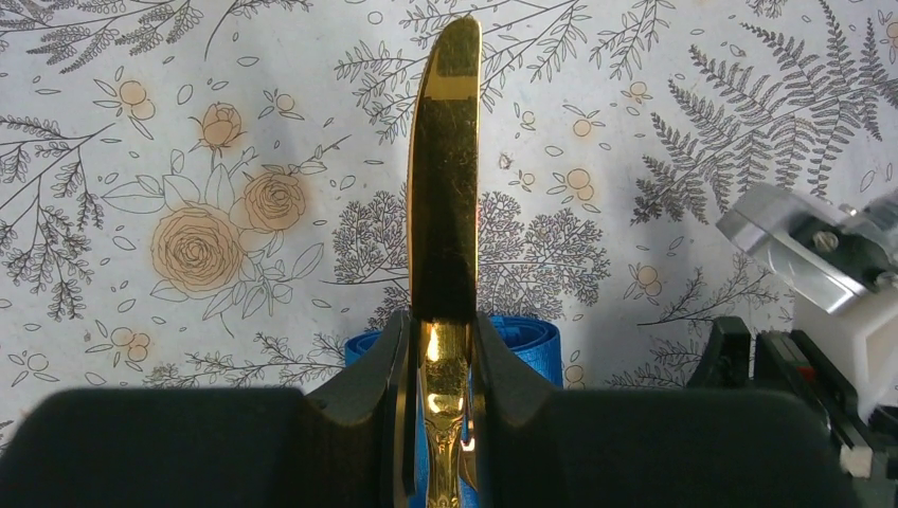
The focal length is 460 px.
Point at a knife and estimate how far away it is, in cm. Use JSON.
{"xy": [441, 198], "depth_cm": 11.4}
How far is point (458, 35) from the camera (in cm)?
10.3
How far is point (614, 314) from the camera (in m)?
0.23
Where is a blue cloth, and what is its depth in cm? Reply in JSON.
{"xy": [532, 336], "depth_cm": 20.8}
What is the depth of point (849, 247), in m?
0.13
